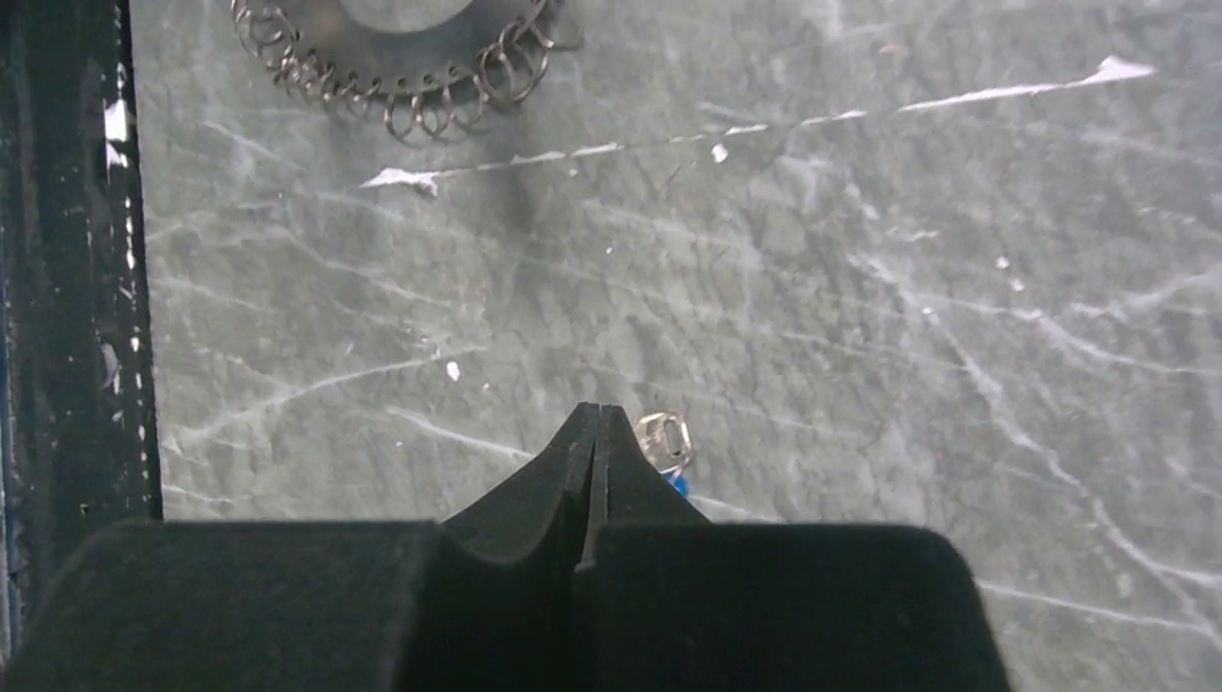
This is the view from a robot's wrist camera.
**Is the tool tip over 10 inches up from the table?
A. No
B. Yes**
A.

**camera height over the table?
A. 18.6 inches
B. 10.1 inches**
B.

